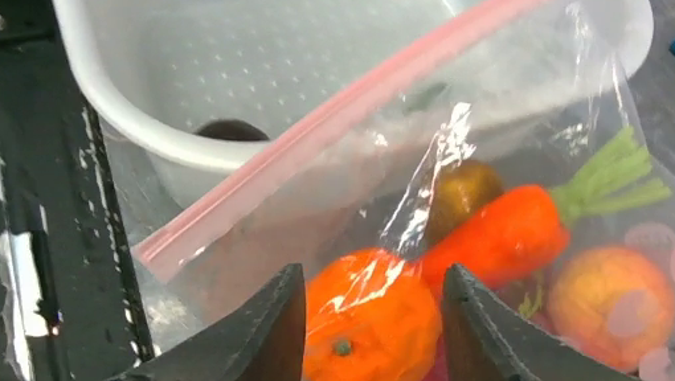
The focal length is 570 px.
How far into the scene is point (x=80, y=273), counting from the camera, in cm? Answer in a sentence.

Point (x=80, y=273) is at a depth of 37.8 cm.

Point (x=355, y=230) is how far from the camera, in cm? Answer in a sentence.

Point (x=355, y=230) lies at roughly 27.1 cm from the camera.

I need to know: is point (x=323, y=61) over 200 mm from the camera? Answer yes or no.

yes

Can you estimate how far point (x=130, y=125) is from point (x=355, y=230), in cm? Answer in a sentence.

Going straight from point (x=355, y=230) to point (x=130, y=125) covers 11.2 cm.

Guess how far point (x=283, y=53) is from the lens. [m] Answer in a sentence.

The z-distance from the camera to point (x=283, y=53) is 0.481 m.

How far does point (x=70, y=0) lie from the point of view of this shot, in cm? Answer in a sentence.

Measured from the camera, point (x=70, y=0) is 30.1 cm away.

